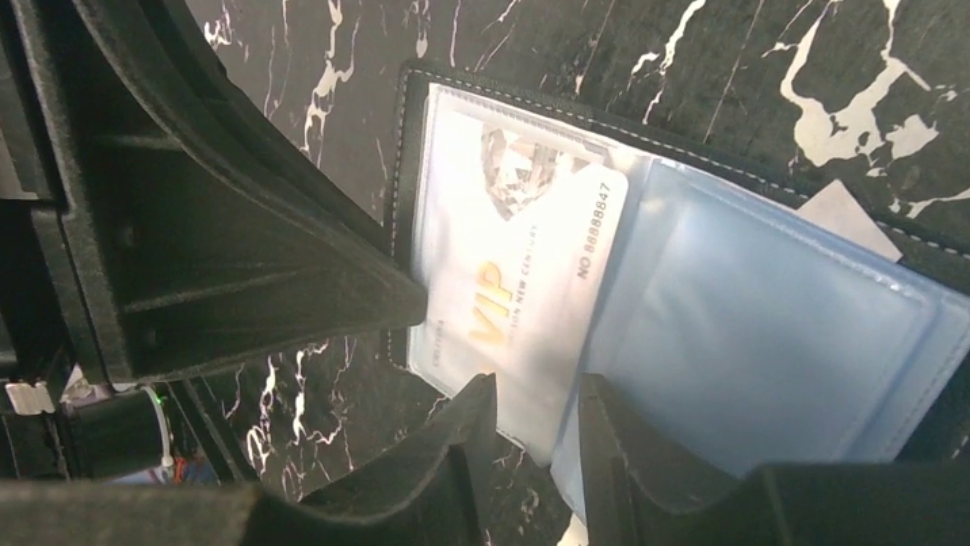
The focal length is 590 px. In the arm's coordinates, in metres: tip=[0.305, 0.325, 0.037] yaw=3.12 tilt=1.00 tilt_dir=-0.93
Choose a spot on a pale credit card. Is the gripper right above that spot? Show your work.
Pale credit card: pixel (520, 198)
Spot straight below the gripper: (566, 375)
Offset right in the image ≈ -0.014 m
Offset up in the image ≈ 0.047 m
Image right, in the arm's axes = (cos(yaw), sin(yaw)) = (cos(3.12), sin(3.12)) = (-1.000, 0.022)
Image up, in the arm's axes = (-sin(yaw), cos(yaw)) = (-0.022, -1.000)
Move = offset right * image right + offset up * image up = -0.014 * (-1.000, 0.022) + 0.047 * (-0.022, -1.000) = (0.013, -0.047) m
Target = tip + move = (0.305, 0.325) + (0.013, -0.047) = (0.318, 0.278) m
Distance to move = sqrt(0.013^2 + (-0.047)^2) = 0.049 m
Lined up (within 0.02 m)? 0.049 >= 0.02, so no
